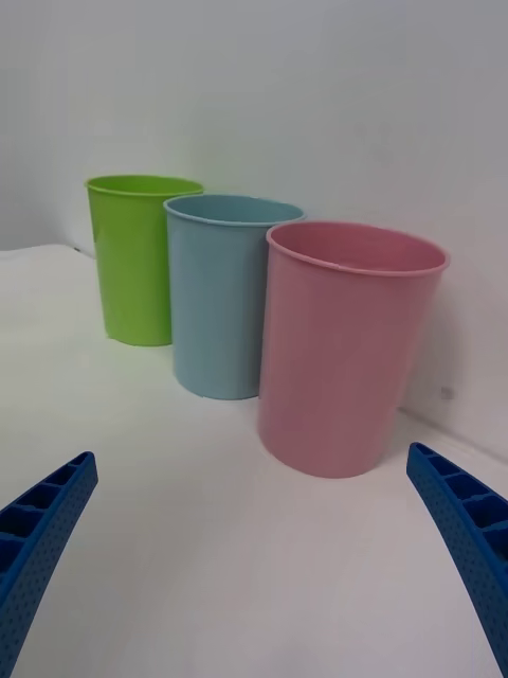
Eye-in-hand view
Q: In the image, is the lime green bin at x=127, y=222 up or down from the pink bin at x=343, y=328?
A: Up
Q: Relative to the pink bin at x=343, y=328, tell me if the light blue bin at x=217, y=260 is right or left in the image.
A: Left
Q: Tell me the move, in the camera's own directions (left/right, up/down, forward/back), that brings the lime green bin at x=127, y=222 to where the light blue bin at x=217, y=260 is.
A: Right: 0.123 m, down: 0.067 m, back: 0.098 m
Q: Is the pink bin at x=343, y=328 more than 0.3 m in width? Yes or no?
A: No
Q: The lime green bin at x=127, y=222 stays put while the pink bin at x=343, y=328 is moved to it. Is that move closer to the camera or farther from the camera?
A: Farther
